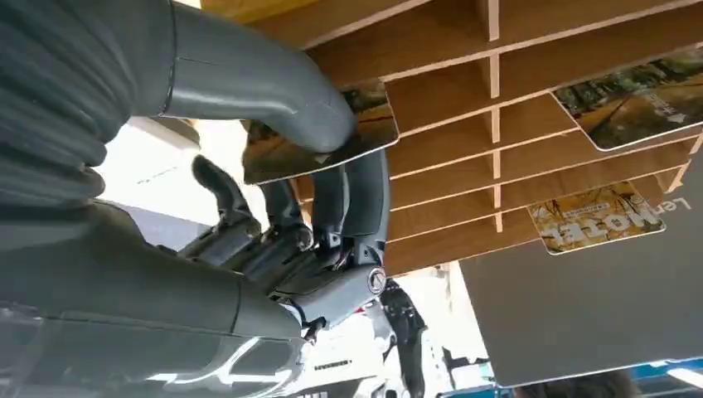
How distant is point (645, 280) from point (579, 188) (cm)? Leave out the unit.
17.5

Tell me the distance from the viewpoint to point (354, 64). (in cm) Leave out the unit.
14.2

Can you tell me whether point (593, 113) or point (645, 280) is closer to the camera?
point (593, 113)

Give me the range from the camera to point (118, 150). (in cm) Leave out the unit.
23.5

Kindly provide the distance between point (118, 150) and point (613, 168). (in cm) Leave out the unit.
30.3

Compare the depth of point (605, 41) and point (613, 168); which is closer to the camera?
point (605, 41)

For the log: distance between point (593, 113) and point (605, 41) (cm)? Leave out the unit.
3.8

